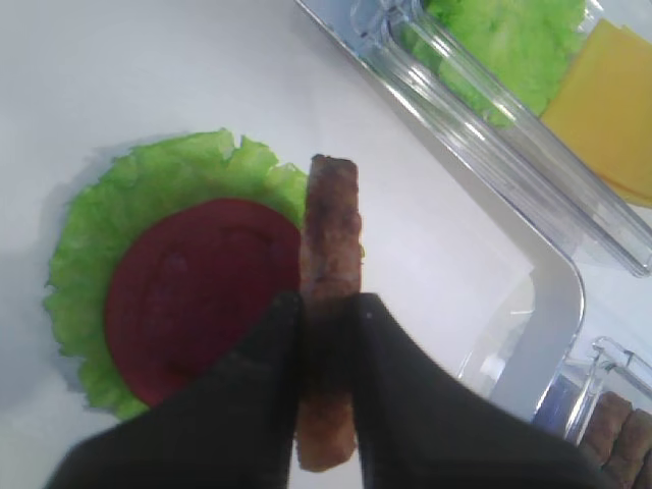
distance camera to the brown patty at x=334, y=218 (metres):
0.12
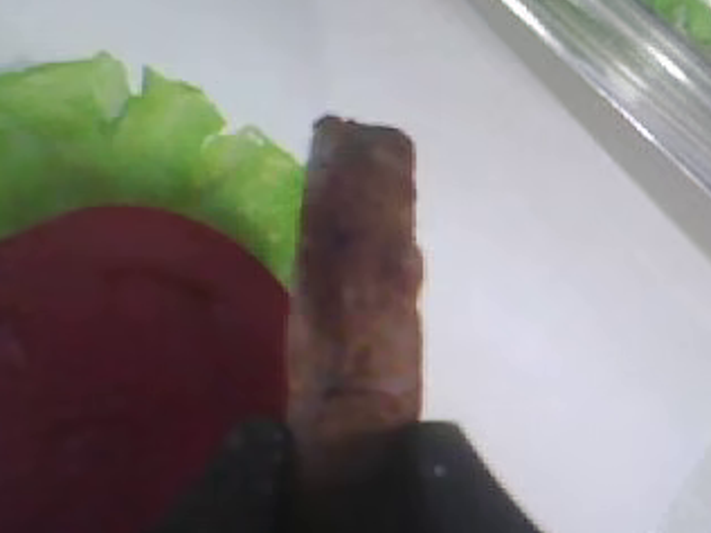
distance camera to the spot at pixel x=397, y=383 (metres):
0.12
